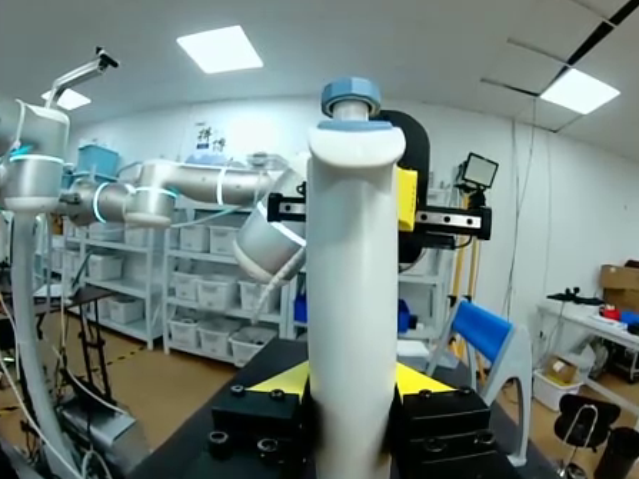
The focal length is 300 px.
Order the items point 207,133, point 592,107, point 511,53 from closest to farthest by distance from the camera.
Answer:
point 511,53 → point 592,107 → point 207,133

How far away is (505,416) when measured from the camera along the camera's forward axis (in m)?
0.51

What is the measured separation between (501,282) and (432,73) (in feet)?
6.60

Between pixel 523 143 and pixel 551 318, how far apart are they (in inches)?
72.66

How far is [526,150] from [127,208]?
3.30 m

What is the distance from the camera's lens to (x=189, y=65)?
7.507ft

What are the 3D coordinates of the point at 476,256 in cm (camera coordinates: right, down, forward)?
(125.2, 12.8, 217.9)

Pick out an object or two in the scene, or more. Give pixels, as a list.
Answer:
- white pipette [356, 278]

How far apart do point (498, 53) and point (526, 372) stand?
2264 mm

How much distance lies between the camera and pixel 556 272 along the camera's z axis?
7.824 feet

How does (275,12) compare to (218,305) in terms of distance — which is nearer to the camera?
(275,12)

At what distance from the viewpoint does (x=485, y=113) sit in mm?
2572

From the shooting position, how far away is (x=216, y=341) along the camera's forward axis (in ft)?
7.49

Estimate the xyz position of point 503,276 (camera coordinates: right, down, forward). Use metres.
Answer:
(1.740, 0.341, 2.464)

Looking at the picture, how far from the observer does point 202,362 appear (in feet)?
7.74

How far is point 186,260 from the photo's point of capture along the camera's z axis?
2.86 meters

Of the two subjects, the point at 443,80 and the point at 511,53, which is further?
the point at 443,80

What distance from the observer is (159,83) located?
2.58m
